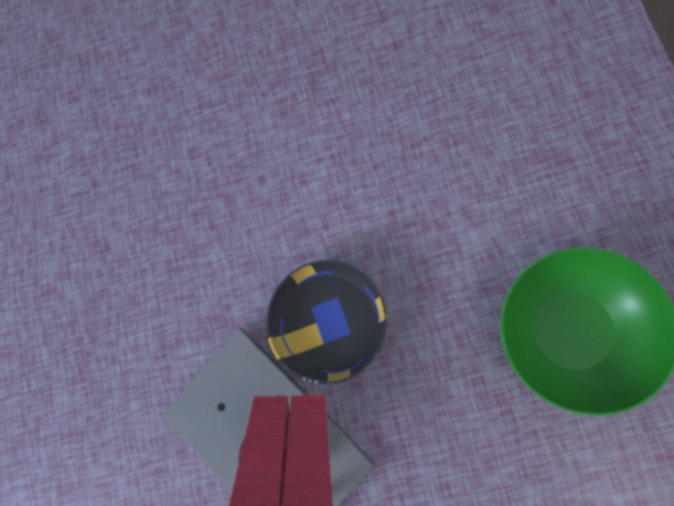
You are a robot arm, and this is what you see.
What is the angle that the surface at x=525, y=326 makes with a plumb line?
approximately 55°
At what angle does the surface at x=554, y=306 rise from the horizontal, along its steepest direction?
approximately 0°
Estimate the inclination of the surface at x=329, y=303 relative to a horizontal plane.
approximately 0°
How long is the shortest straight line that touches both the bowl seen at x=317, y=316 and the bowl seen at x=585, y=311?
approximately 7 cm
